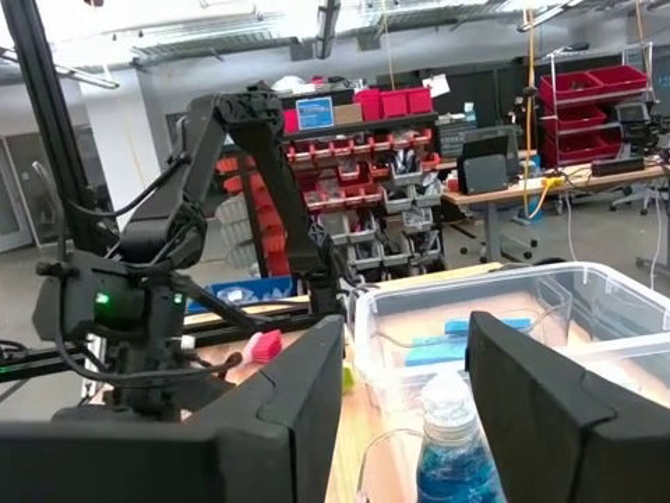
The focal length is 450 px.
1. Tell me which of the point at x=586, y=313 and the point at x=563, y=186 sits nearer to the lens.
the point at x=586, y=313
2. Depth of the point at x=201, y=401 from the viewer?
461 millimeters
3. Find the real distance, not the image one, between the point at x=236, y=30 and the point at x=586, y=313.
5126 millimeters
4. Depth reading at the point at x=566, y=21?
4639 millimeters
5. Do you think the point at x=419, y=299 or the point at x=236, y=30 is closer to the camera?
the point at x=419, y=299
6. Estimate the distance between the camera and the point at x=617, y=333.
412 millimeters
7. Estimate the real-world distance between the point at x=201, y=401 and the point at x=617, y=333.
412 millimeters
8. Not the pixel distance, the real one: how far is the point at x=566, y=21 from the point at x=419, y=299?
5388 millimeters
